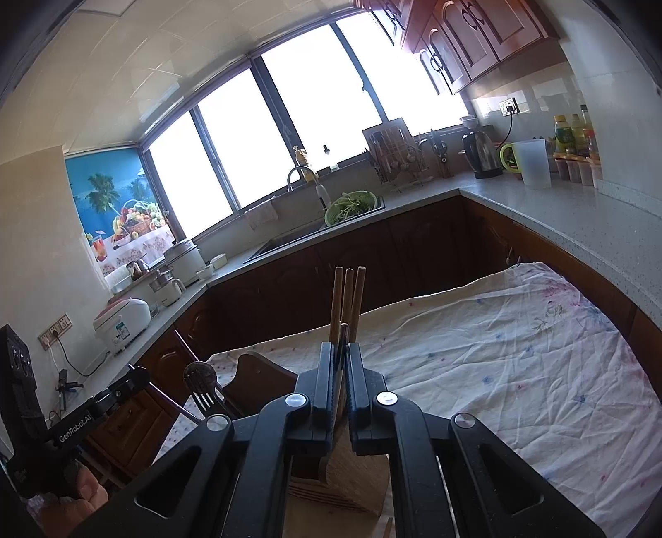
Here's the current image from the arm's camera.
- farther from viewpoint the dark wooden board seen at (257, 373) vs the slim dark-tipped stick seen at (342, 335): dark wooden board
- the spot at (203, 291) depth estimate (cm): 133
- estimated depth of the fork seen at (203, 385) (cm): 21
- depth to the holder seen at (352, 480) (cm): 14
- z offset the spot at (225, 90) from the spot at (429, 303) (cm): 105
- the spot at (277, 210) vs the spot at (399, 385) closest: spot at (399, 385)
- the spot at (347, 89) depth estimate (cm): 142
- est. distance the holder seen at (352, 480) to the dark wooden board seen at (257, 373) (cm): 11
